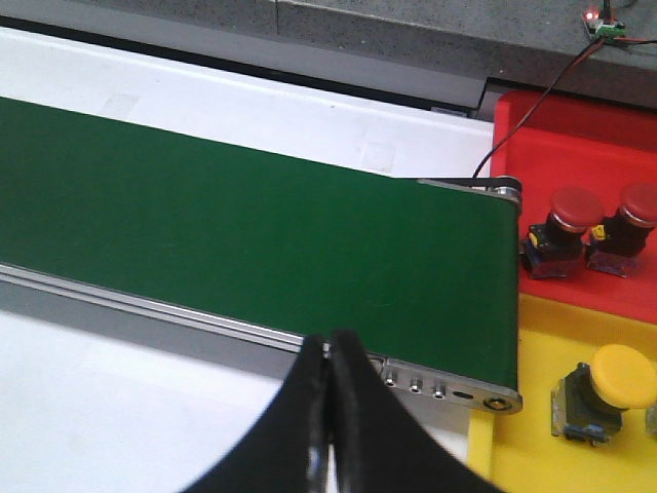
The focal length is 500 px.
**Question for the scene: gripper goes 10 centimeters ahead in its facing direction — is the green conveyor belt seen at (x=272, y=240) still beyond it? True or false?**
True

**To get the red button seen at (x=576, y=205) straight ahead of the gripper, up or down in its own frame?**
For pointing at the red button seen at (x=576, y=205), the required vertical shift in gripper coordinates is down.

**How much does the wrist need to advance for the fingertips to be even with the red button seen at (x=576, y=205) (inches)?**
Still 9.9 inches.

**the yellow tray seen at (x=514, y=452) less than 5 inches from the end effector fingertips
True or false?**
False

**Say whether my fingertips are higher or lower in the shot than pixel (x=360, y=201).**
In the shot, the fingertips appear lower than pixel (x=360, y=201).

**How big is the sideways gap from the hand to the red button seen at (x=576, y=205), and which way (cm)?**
That's 17.4 centimeters right.

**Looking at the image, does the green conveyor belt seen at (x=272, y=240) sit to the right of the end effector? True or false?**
False

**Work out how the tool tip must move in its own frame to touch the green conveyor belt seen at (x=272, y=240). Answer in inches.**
The gripper should go 1.6 inches left, 2.1 inches down and 8.8 inches forward.

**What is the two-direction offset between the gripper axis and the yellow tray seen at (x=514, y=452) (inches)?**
To center the yellow tray seen at (x=514, y=452) on the tool axis, the gripper moves 4.7 inches right and 7.0 inches down.

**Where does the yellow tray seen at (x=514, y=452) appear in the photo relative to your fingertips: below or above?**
In the photo, the yellow tray seen at (x=514, y=452) is below the fingertips.

